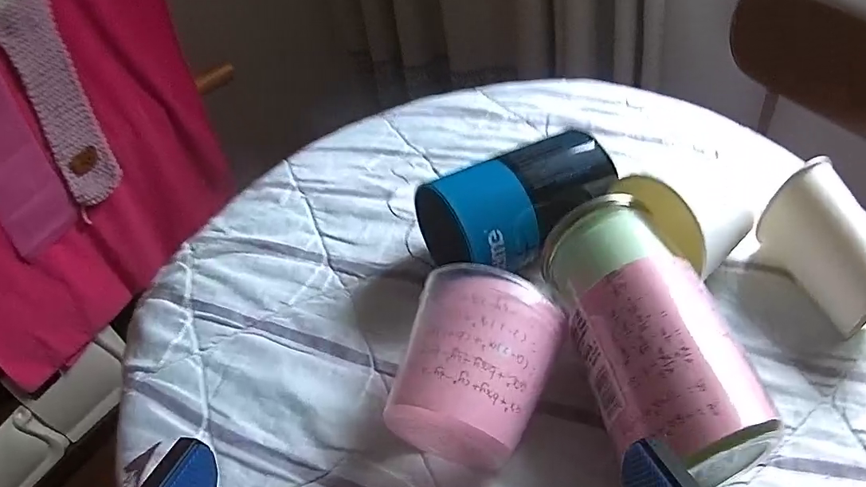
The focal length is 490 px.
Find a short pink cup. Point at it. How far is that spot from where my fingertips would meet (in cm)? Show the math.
Where the fingertips would meet: pixel (415, 428), depth: about 13.1 cm
Short pink cup: pixel (487, 334), depth: about 19.0 cm
Forward = object depth - fingertip depth = 19.0 - 13.1 = 5.9 cm
Right of the fingertips: about 2.8 cm
Down from the fingertips: about -2.1 cm
Straight-line distance = sqrt(forward^2 + right^2 + down^2) = sqrt(5.9^2 + 2.8^2 + (-2.1)^2) = 6.9 cm
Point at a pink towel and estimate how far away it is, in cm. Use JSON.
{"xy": [30, 312], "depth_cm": 75.4}
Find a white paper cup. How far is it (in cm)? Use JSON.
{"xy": [814, 230], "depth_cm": 20.4}
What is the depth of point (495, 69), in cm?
99.9
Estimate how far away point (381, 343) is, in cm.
26.3
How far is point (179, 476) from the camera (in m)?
0.091
